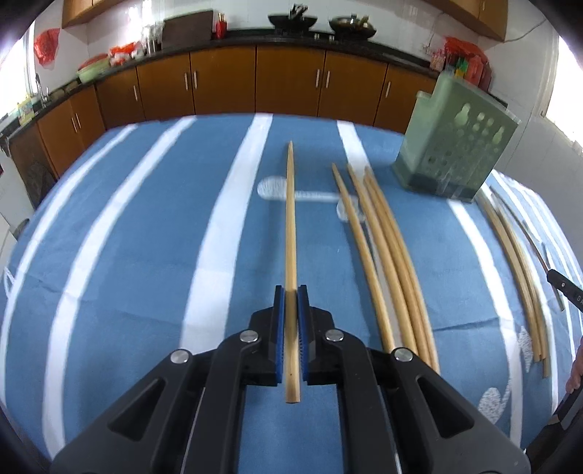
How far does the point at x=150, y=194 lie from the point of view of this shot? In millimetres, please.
195 millimetres
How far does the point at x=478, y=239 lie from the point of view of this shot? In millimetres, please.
196 millimetres
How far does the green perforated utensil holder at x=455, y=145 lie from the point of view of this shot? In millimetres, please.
180 millimetres
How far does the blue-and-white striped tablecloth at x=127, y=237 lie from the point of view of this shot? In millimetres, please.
160 millimetres
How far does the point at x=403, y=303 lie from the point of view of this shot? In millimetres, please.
141 millimetres
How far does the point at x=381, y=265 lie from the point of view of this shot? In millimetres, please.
165 millimetres
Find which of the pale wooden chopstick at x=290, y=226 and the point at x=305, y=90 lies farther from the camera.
the point at x=305, y=90
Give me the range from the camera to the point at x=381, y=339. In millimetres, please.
127 millimetres
